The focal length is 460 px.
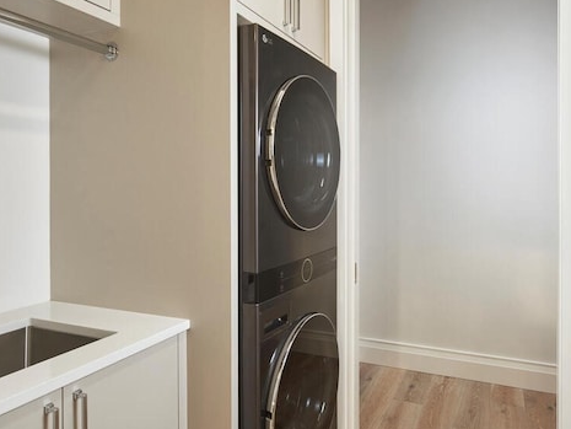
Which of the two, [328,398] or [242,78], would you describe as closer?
[242,78]

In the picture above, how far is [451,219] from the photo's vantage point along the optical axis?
2981mm

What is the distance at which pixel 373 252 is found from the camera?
3.26 m

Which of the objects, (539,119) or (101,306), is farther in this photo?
(539,119)

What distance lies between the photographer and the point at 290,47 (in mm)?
1514

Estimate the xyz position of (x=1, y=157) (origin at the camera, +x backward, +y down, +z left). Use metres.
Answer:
(-1.56, -0.18, 0.90)

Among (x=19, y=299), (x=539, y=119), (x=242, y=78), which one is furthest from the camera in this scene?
(x=539, y=119)

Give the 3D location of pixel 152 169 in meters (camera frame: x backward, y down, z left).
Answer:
(-1.46, -0.14, 0.41)

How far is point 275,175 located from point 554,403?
2337 mm

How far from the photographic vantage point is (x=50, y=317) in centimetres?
148

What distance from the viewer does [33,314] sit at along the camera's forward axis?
1.53m

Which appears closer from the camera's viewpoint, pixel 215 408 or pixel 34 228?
pixel 215 408

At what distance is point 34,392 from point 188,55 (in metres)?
0.95

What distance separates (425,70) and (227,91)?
2114 mm

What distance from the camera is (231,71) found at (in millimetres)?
1314

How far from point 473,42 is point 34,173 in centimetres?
256

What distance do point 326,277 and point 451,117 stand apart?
1.71m

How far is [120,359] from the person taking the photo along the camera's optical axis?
46.5 inches

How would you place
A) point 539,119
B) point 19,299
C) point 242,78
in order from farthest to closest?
point 539,119
point 19,299
point 242,78

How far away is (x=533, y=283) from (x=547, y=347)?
40 cm

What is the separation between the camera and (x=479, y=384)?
9.44 ft

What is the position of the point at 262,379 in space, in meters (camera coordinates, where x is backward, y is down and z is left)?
(-1.39, 0.50, 0.07)

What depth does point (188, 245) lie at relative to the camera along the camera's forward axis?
1.40 meters
